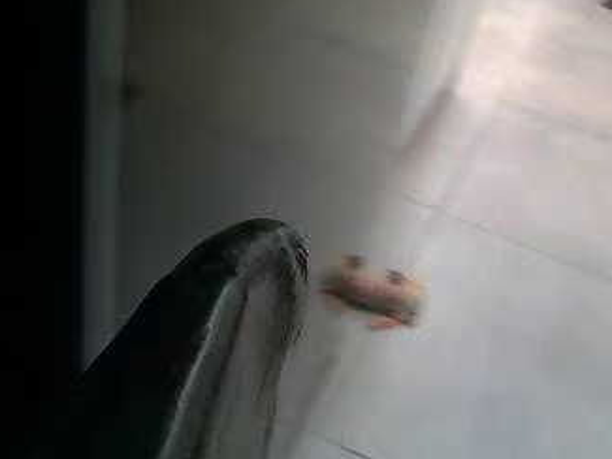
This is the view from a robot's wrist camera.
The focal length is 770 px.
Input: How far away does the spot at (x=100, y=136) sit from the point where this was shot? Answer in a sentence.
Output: The depth is 7.0 inches.
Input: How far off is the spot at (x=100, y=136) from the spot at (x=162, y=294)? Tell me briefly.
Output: Around 4.1 inches, point to point.
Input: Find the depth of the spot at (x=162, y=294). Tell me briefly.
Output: Maybe 3.2 inches.
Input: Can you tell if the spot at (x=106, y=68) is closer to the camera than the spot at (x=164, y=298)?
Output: no
